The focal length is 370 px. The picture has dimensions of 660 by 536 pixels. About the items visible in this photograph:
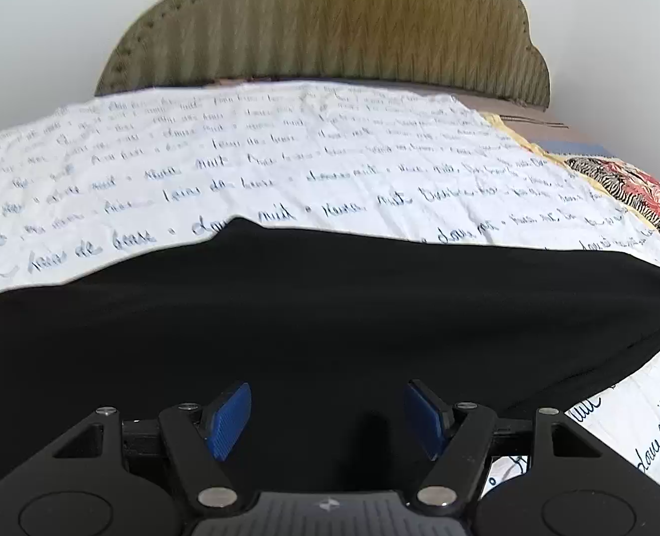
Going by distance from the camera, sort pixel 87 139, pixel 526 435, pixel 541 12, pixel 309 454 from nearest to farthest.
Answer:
1. pixel 526 435
2. pixel 309 454
3. pixel 87 139
4. pixel 541 12

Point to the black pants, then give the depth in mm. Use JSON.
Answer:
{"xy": [312, 315], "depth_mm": 209}

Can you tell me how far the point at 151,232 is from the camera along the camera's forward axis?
0.287 metres

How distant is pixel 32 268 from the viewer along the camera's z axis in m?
0.237

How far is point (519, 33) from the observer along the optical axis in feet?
4.424

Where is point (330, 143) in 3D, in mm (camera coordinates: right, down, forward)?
(1, -166, 482)

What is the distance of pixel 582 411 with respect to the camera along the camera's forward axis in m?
0.197

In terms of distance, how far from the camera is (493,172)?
1.645ft

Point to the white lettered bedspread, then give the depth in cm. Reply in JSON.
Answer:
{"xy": [282, 175], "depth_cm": 38.9}

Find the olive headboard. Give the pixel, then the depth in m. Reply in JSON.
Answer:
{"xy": [332, 31], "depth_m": 1.033}

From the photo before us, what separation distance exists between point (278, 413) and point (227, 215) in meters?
0.204

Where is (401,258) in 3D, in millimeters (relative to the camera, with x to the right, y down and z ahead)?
(55, -8, 288)

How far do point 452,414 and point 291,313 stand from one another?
4.87 inches

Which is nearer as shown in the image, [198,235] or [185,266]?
[185,266]

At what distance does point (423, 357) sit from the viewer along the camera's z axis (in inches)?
8.29

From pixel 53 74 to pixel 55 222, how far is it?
83.5cm

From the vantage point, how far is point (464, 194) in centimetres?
41.4

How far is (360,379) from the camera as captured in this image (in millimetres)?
184

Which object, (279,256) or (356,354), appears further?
(279,256)

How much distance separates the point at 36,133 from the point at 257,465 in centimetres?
65.4
